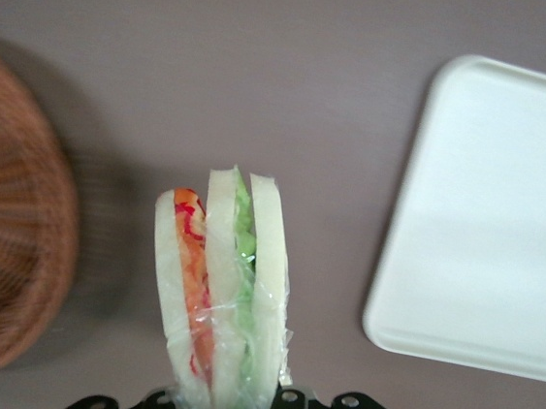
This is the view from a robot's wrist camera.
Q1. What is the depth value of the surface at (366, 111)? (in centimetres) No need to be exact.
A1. 32 cm

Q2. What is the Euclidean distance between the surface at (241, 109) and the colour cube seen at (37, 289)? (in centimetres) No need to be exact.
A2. Not visible

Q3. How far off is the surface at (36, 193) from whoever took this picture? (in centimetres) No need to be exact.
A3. 28 cm

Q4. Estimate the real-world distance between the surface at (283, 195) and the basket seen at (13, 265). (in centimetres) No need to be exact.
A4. 23 cm

